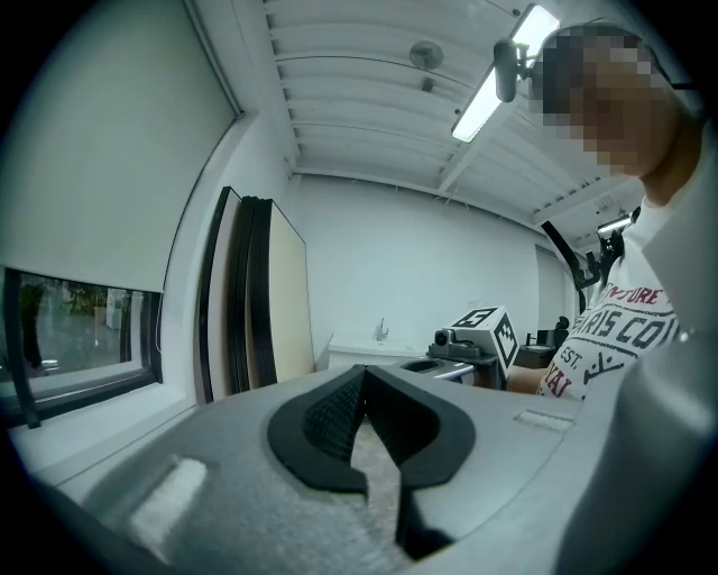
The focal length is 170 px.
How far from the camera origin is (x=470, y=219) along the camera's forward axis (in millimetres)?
2040

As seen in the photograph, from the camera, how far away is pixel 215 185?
0.783 meters

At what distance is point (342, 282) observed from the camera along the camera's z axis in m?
1.780

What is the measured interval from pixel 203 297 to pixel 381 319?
1527 mm

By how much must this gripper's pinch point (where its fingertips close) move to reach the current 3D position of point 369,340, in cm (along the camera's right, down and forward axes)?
(8.7, 50.3, 153.2)

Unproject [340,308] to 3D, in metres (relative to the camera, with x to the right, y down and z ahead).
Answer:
(-0.205, 0.240, 1.741)

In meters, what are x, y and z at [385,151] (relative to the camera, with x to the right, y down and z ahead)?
(0.282, -1.506, 1.599)

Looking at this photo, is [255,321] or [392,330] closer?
[255,321]

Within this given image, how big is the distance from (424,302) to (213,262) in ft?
6.228

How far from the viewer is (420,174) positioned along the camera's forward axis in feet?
6.118

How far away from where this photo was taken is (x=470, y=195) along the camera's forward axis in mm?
1944

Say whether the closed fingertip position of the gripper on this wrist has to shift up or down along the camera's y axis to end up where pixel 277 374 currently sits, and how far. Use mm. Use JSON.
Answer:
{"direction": "down", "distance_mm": 484}

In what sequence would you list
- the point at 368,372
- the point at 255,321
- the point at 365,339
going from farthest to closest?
the point at 365,339 > the point at 255,321 > the point at 368,372

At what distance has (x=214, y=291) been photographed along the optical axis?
2.662ft

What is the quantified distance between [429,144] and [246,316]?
2.225 meters

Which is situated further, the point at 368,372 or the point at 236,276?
the point at 236,276

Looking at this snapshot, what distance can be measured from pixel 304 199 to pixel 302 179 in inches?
13.14

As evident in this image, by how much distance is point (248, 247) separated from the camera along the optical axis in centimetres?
92.2

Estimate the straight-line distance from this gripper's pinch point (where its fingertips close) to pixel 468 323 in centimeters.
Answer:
15.9

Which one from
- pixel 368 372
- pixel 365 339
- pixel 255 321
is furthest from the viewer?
pixel 365 339

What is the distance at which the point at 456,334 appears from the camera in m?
0.198

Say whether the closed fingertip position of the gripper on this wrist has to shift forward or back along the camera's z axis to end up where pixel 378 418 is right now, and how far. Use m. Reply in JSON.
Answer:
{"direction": "back", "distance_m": 0.022}

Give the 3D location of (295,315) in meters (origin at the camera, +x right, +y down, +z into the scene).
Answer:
(-0.525, 0.243, 1.318)

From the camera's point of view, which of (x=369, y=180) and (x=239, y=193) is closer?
(x=239, y=193)

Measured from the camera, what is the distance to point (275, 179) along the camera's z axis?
1506 mm

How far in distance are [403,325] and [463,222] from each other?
5.287 ft

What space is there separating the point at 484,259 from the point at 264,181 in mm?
2714
